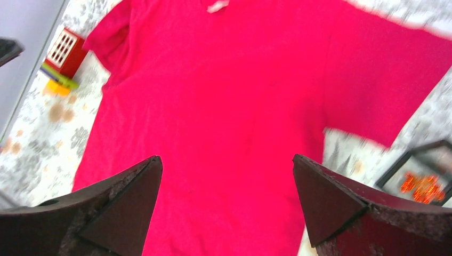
Report the depth value at the cloth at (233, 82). [cm]

The camera is 40.7 cm from the cloth.

Side offset from my fingertips to the cloth? [cm]

I'd say 0.9 cm to the right.

